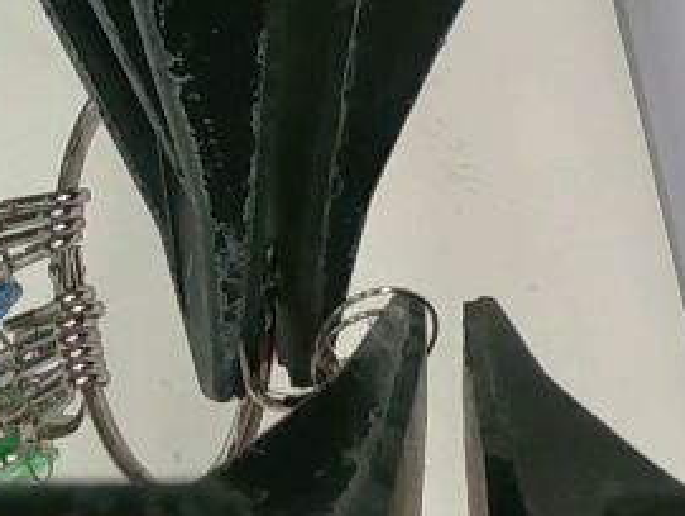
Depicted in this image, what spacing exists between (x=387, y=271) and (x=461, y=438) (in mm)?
114

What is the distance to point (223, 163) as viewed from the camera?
0.128 m

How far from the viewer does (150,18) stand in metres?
0.113

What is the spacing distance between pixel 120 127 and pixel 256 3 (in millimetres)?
56

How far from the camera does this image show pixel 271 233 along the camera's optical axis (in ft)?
0.469

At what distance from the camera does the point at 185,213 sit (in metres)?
0.157

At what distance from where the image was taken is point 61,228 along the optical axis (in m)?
0.236

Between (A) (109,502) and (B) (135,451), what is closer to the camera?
(A) (109,502)

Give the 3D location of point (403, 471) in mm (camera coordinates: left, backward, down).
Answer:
(-6, -97, 21)

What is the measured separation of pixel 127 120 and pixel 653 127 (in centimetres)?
80.1

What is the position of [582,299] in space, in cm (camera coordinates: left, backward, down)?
(-18.1, -73.0, 3.1)

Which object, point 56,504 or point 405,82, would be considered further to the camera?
point 405,82

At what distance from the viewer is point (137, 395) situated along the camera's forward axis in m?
0.507

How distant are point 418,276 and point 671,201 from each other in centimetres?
33.0

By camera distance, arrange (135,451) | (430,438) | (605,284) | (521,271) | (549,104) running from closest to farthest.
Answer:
(135,451) < (430,438) < (521,271) < (605,284) < (549,104)

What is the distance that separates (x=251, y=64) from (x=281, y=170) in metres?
0.020

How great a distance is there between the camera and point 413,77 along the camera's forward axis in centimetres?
12.9

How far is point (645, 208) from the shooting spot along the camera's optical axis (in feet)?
2.702

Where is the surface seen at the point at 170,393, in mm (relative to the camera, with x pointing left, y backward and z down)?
(86, -518, 68)

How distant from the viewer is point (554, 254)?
73.2 cm

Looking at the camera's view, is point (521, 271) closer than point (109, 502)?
No

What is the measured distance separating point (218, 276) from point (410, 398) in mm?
42

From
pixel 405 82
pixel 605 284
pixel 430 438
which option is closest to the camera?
pixel 405 82
